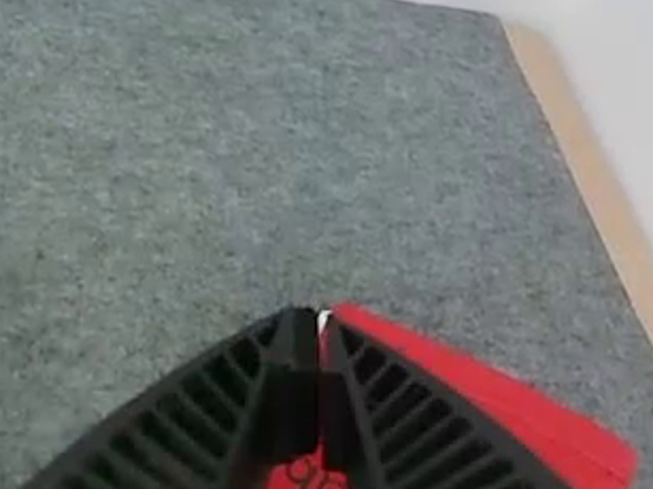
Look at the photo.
<question>Which has the lower depth value, point [600, 288] or point [573, 43]?</question>
<answer>point [600, 288]</answer>
<question>distance from camera to point [630, 430]? (in centimetres)</question>
<answer>52.8</answer>
<question>what depth is point [417, 358] at
(in centimetres)</question>
<answer>43.6</answer>
<question>Checking: how far is point [417, 358] from point [173, 196]? (in centimetres)</question>
<answer>15.7</answer>
<question>What distance is there between point [600, 288] and point [69, 479]? (in centimetres)</question>
<answer>52.6</answer>
<question>Of point [69, 479] and point [173, 196], which one is farther from the camera?</question>
<answer>point [173, 196]</answer>
